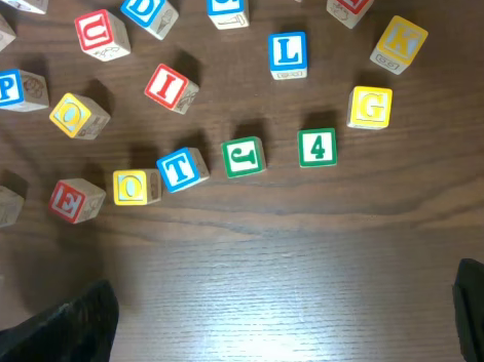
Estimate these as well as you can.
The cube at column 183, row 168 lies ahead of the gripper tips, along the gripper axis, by 18.6 cm.
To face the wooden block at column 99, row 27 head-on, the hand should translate 15.2 cm left and 7.0 cm up.
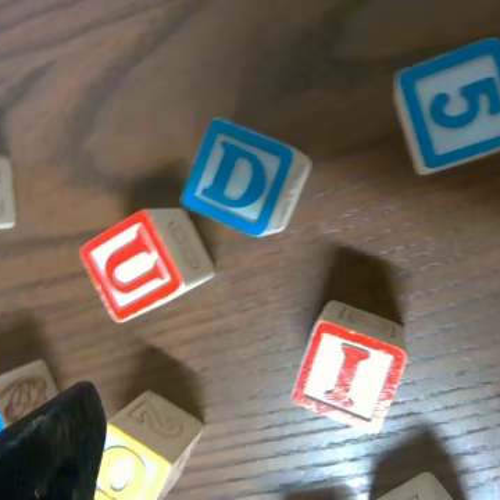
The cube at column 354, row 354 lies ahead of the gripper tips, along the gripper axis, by 4.2 cm.
